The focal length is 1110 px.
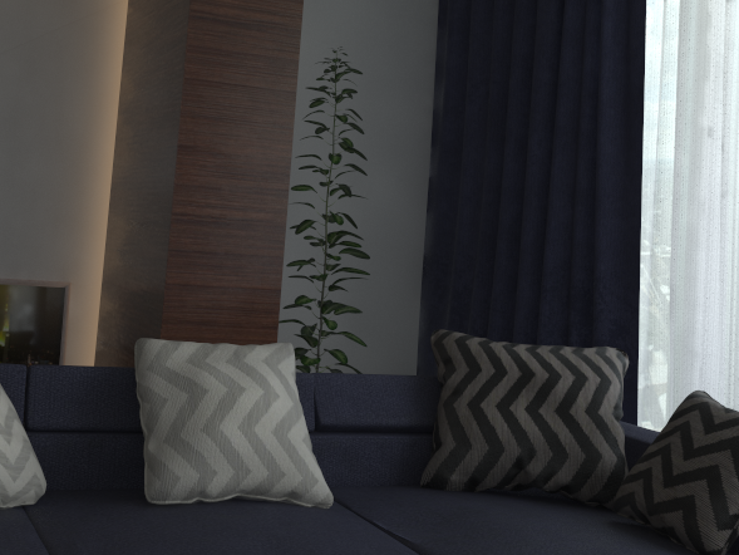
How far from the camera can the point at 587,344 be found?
4.55 meters

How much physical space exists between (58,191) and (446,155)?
1879 mm

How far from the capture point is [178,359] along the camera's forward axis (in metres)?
2.97

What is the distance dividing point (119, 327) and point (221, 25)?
136cm

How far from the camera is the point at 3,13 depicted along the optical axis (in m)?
4.79

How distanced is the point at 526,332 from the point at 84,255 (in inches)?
78.7

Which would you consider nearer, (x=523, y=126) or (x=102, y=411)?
(x=102, y=411)

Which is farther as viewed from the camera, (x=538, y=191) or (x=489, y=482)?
(x=538, y=191)

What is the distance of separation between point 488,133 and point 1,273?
2293 millimetres

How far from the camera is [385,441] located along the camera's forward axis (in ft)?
10.9

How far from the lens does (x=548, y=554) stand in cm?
265

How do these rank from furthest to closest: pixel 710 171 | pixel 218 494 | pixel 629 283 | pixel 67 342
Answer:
pixel 67 342 → pixel 629 283 → pixel 710 171 → pixel 218 494

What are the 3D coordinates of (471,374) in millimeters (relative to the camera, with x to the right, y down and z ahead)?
(295, 279, 3369)

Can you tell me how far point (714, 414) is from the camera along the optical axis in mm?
3005

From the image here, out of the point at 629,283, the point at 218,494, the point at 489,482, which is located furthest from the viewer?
the point at 629,283

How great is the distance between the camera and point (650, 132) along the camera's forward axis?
429 cm

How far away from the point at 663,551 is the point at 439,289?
282 cm

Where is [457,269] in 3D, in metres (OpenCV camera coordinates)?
(0.41, -0.04, 5.33)

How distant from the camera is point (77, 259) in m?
5.03

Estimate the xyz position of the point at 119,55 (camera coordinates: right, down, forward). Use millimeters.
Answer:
(-1166, -1027, 5039)

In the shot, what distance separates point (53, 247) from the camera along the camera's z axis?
4.98 metres

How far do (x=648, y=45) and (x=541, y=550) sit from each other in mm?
2301

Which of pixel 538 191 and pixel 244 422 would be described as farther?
pixel 538 191
